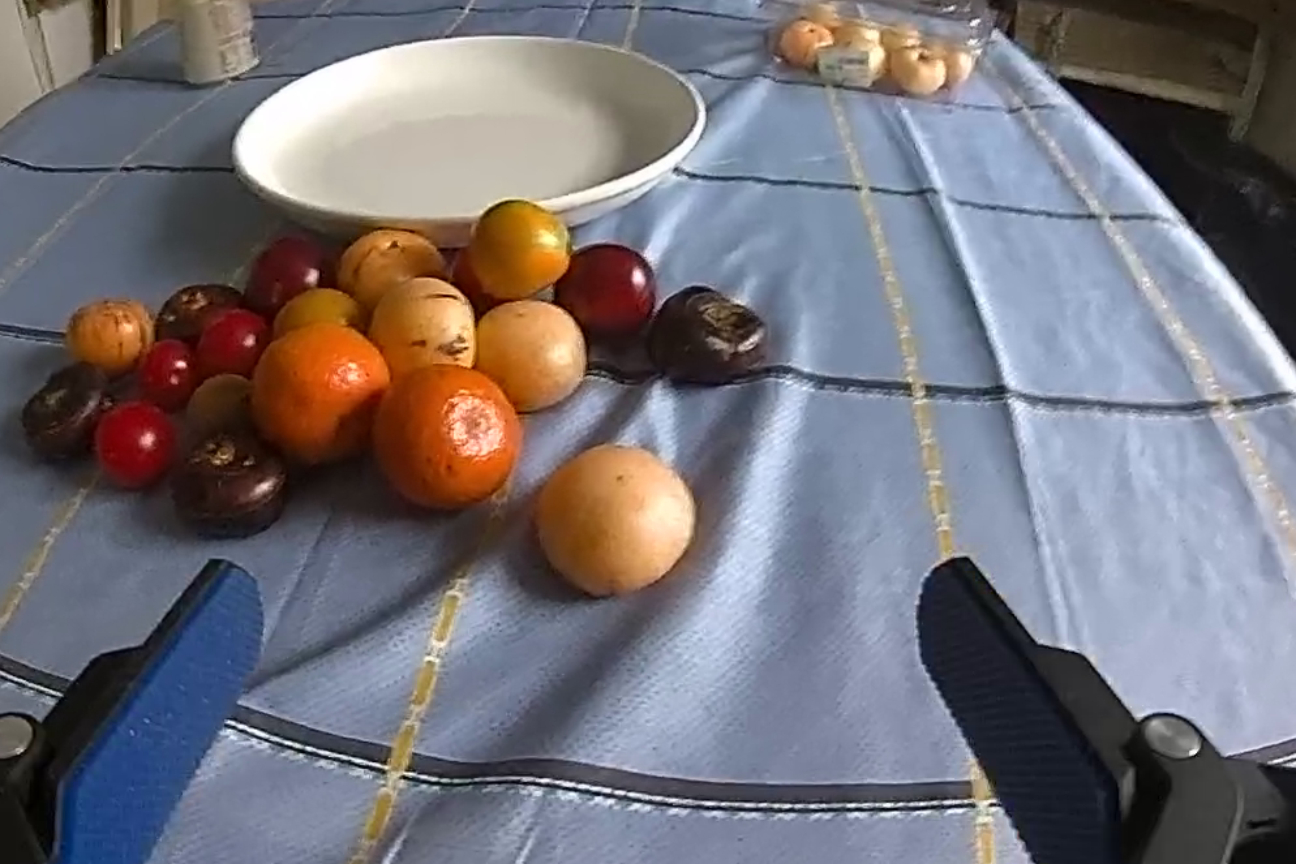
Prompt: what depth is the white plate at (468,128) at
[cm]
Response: The depth is 46.5 cm.

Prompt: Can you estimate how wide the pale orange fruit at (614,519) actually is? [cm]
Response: Something like 4.6 cm.

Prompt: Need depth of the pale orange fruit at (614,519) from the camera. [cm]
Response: The camera is 22.0 cm from the pale orange fruit at (614,519).

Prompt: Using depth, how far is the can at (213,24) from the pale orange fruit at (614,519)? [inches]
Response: Roughly 20.9 in in a straight line.

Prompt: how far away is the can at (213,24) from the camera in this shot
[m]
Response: I'd estimate 0.540 m.

